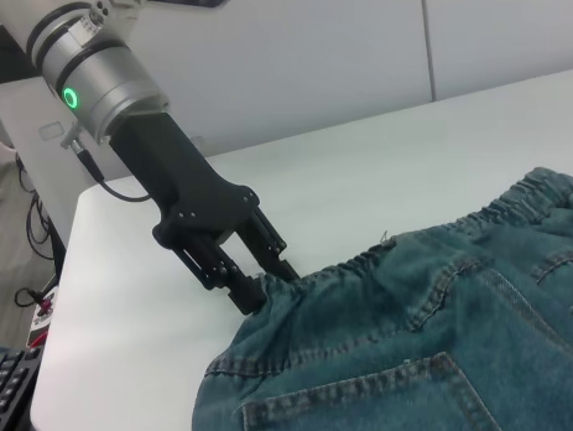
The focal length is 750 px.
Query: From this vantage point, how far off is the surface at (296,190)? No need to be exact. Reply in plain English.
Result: The camera is 666 mm from the surface at (296,190).
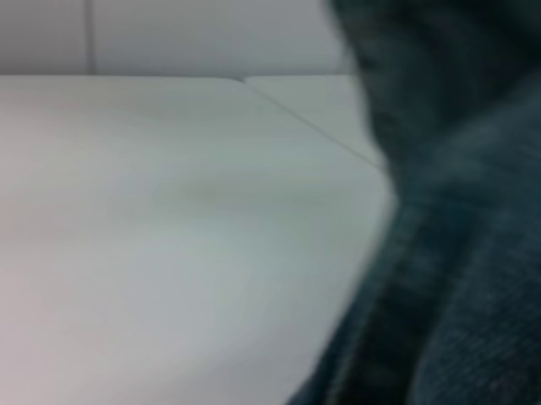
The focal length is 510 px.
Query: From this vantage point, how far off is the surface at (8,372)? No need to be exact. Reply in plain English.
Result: The camera is 222 mm from the surface at (8,372).
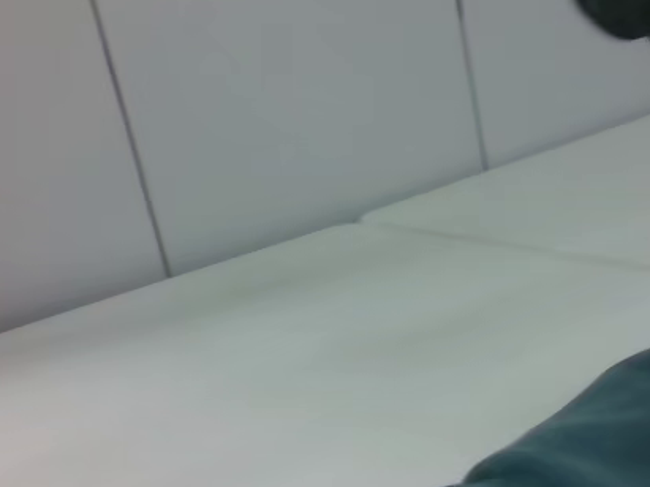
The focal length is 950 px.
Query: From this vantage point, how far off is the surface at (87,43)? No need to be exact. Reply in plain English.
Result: The camera is 818 mm from the surface at (87,43).
